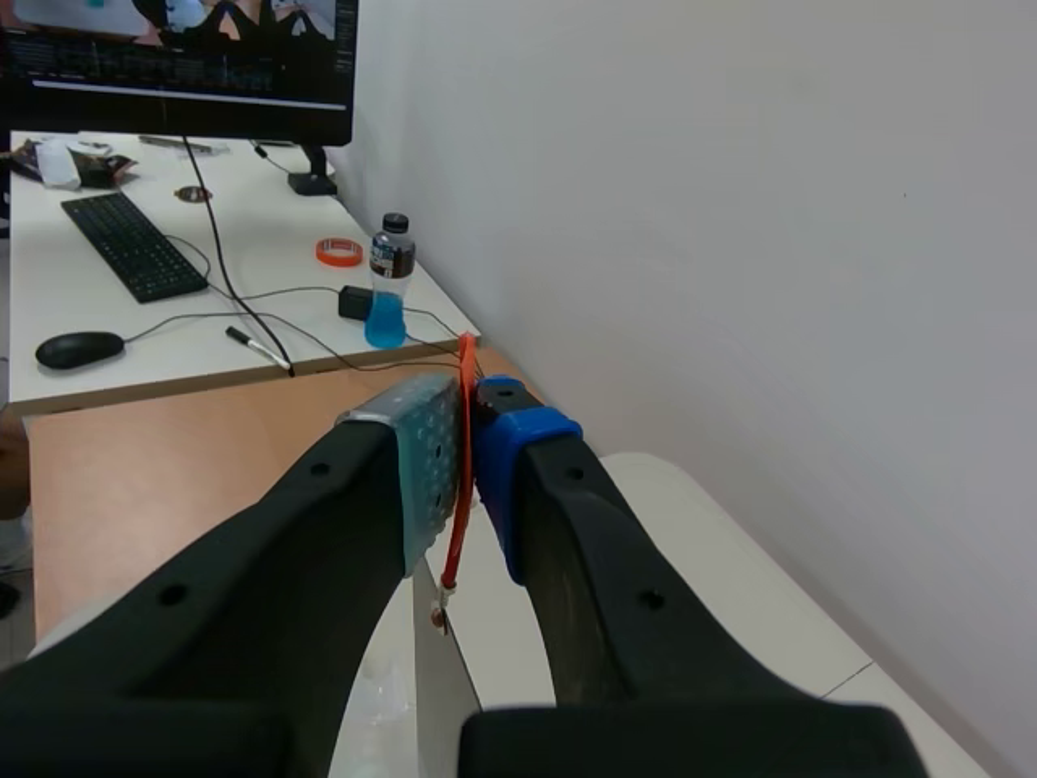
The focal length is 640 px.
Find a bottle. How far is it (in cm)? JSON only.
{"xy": [394, 250], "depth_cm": 95.9}
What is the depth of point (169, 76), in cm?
111.5
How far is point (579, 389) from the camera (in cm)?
98.4
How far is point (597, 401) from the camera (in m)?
0.95
